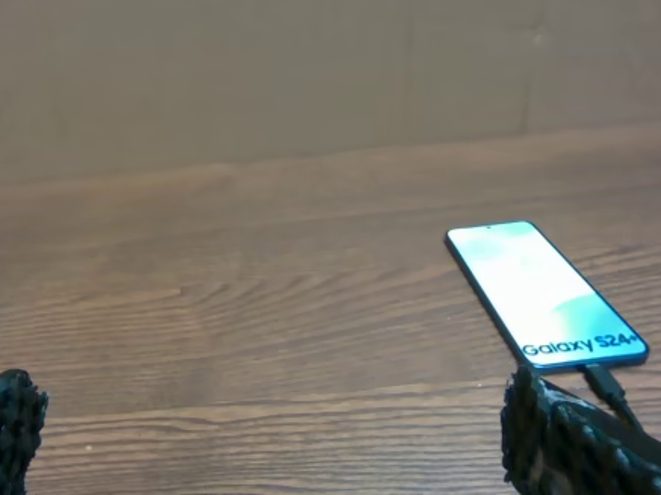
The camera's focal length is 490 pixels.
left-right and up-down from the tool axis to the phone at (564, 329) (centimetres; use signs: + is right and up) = [19, -13]
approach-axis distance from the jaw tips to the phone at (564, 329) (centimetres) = 18
